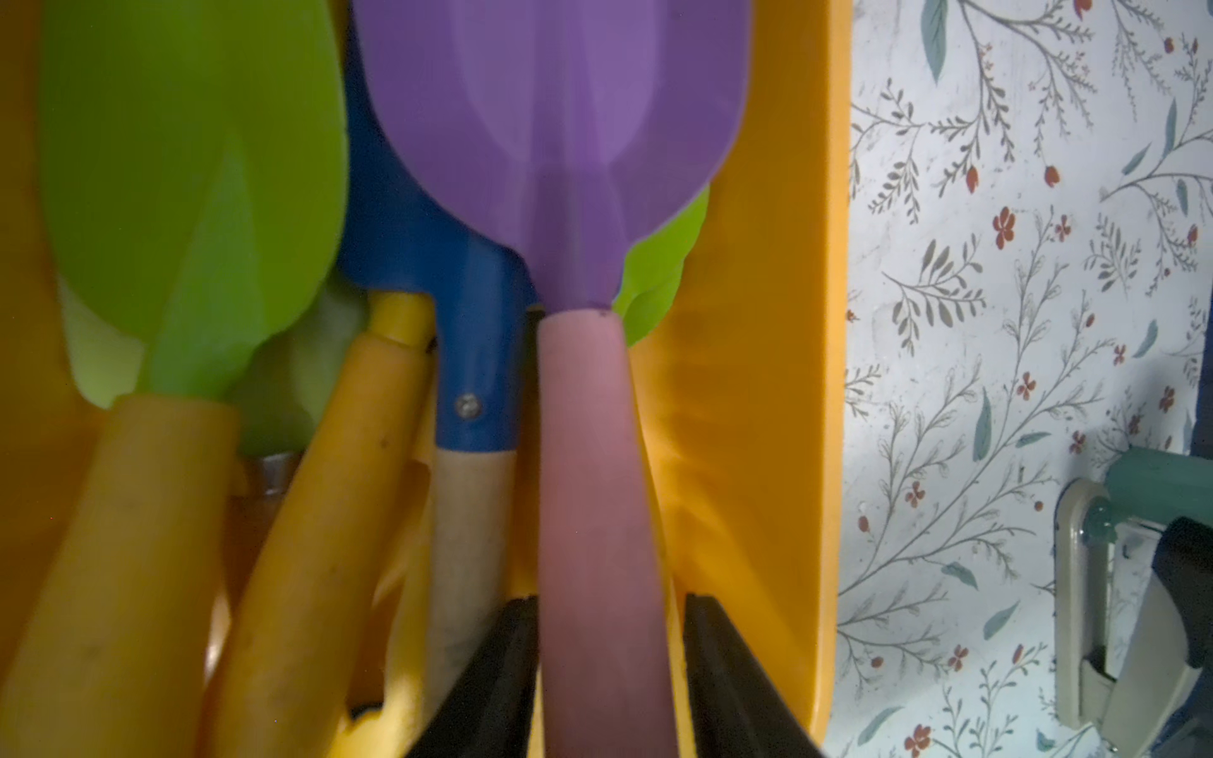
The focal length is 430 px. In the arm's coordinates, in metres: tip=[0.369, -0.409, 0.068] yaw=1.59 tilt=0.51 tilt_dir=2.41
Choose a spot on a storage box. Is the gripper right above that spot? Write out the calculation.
Storage box: at (775, 393)
Where the gripper would land: (604, 617)
Error right in the image ~ 0.042 m
Error up in the image ~ 0.046 m
Image right, in the arm's axes = (cos(yaw), sin(yaw)) = (cos(1.59), sin(1.59)) = (-0.019, 1.000)
Image up, in the arm's axes = (-sin(yaw), cos(yaw)) = (-1.000, -0.019)
Move = error right * image right + error up * image up = 0.042 * (-0.019, 1.000) + 0.046 * (-1.000, -0.019) = (-0.047, 0.041) m
New position = tip + move = (0.369, -0.409) + (-0.047, 0.041) = (0.322, -0.368) m
Length of the move = sqrt((-0.047)**2 + 0.041**2) = 0.062 m
Lined up (within 0.02 m)? 0.062 >= 0.02, so no
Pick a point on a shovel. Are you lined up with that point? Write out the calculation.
Shovel: at (557, 131)
Where the gripper would land: (604, 617)
Error right in the image ~ -0.008 m
Error up in the image ~ 0.097 m
Image right, in the arm's axes = (cos(yaw), sin(yaw)) = (cos(1.59), sin(1.59)) = (-0.019, 1.000)
Image up, in the arm's axes = (-sin(yaw), cos(yaw)) = (-1.000, -0.019)
Move = error right * image right + error up * image up = -0.008 * (-0.019, 1.000) + 0.097 * (-1.000, -0.019) = (-0.097, -0.010) m
New position = tip + move = (0.369, -0.409) + (-0.097, -0.010) = (0.272, -0.419) m
Length of the move = sqrt((-0.097)**2 + (-0.010)**2) = 0.098 m
Lined up (within 0.02 m)? 0.098 >= 0.02, so no
